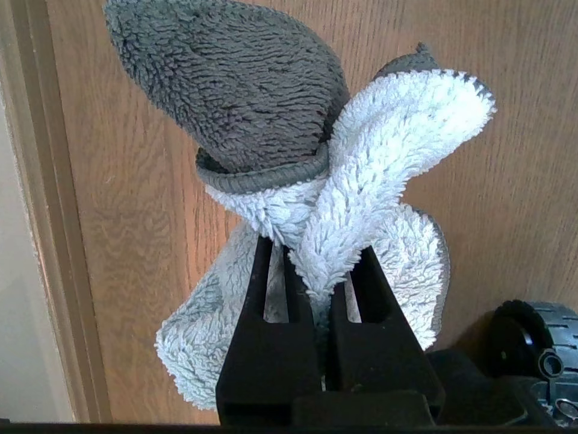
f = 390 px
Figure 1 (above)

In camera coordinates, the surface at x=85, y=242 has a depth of 51.7 centimetres.
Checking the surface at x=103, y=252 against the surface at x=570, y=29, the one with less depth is the surface at x=570, y=29.
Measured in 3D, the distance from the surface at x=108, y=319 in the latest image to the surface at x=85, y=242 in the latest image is 12.8 centimetres.
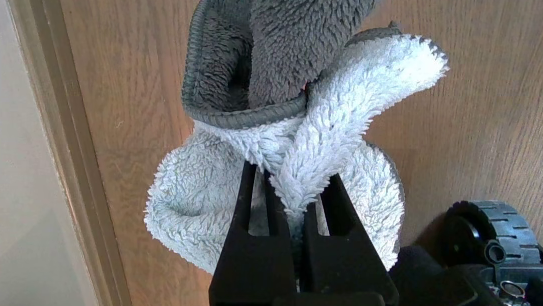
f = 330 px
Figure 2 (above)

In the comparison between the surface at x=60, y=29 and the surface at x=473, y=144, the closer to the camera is the surface at x=60, y=29.
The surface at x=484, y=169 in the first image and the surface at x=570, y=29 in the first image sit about 16.3 centimetres from each other.
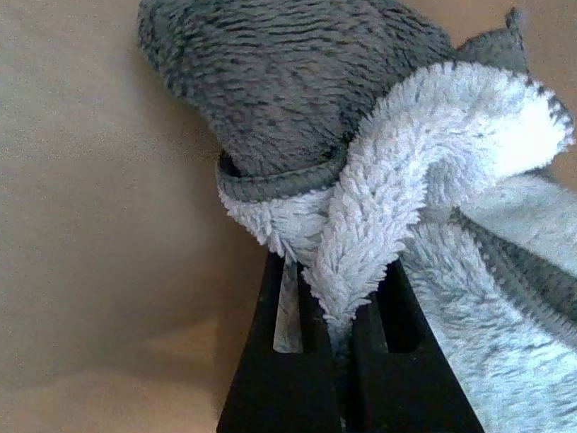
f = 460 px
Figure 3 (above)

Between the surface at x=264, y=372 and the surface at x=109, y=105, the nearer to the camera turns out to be the surface at x=264, y=372.
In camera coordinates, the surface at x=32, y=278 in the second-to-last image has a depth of 40.1 centimetres.
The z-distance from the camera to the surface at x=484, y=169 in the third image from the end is 47.5 centimetres.
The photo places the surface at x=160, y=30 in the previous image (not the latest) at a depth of 42.7 centimetres.
